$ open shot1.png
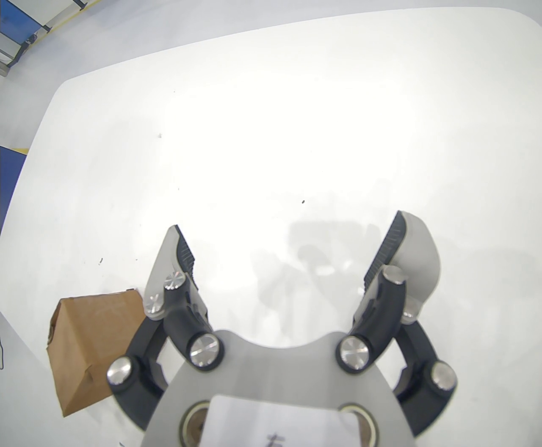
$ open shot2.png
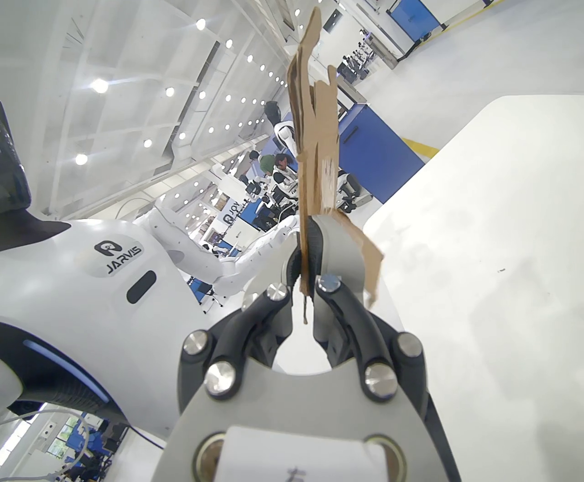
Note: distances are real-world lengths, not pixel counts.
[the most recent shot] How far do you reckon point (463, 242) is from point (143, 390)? 64.5 cm
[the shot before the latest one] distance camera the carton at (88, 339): 16.3 cm
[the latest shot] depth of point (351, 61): 533.6 cm
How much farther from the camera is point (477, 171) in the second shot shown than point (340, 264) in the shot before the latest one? 35.7 cm
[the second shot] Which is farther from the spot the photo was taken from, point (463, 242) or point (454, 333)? point (463, 242)
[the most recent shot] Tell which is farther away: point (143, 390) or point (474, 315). point (474, 315)
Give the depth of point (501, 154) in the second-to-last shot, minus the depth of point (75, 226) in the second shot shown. -16.1 cm
